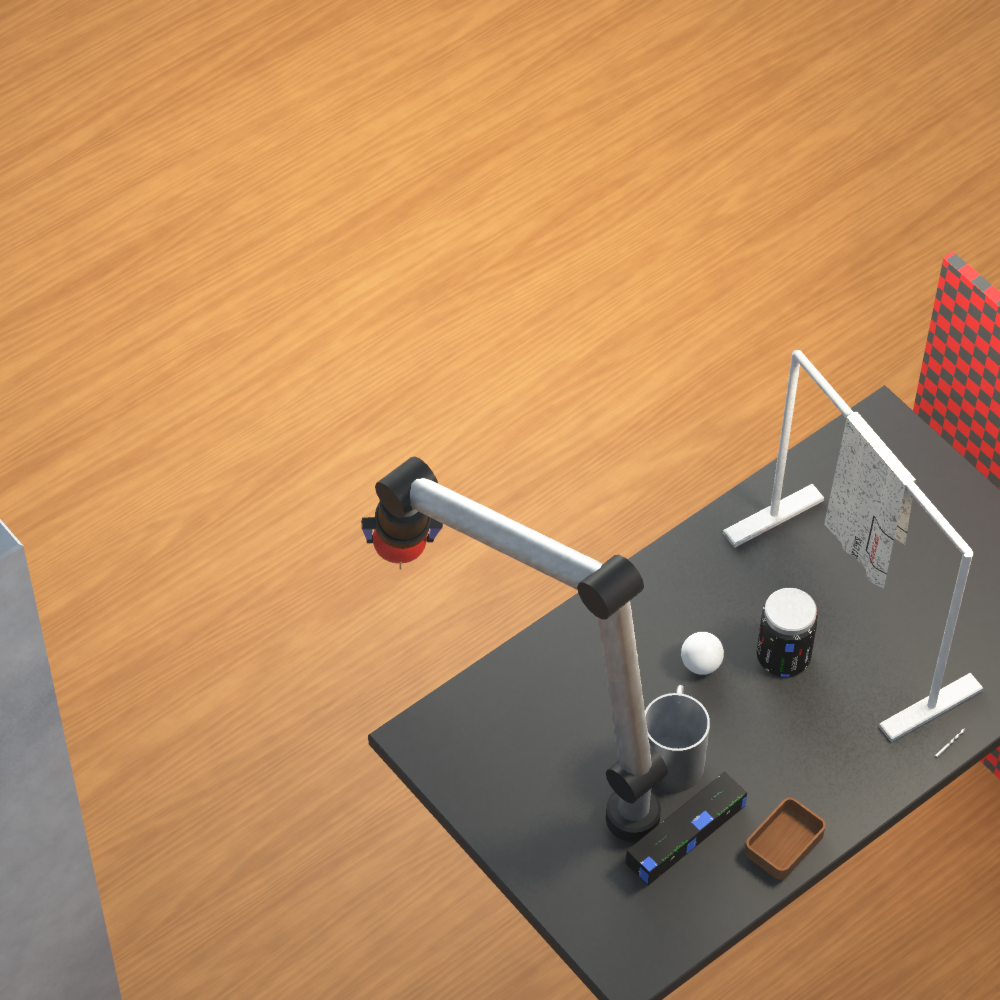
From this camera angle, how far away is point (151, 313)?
5.742 metres

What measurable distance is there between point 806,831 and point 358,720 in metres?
1.287

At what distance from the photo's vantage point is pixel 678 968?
400.9cm

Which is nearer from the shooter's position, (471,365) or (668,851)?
(668,851)

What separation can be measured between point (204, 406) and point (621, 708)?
1908 mm

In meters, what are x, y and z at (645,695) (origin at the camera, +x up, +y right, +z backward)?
(-0.277, 0.206, -4.254)

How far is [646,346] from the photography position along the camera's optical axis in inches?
224.61

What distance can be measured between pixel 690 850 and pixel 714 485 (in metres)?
1.505

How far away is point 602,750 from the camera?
4.201 meters

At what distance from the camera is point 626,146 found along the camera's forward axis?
19.673ft

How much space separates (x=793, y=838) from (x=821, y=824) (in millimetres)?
43

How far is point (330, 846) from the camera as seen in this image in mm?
5082

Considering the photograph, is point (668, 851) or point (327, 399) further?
point (327, 399)

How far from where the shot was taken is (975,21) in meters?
6.201

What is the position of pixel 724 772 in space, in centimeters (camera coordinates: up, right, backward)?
(-37.5, 30.9, -413.8)

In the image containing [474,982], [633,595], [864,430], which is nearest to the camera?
[633,595]

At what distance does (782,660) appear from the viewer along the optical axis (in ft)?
13.886

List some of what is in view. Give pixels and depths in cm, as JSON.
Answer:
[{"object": "ball", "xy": [702, 653], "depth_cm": 422.9}, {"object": "tray", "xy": [785, 838], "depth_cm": 412.0}]
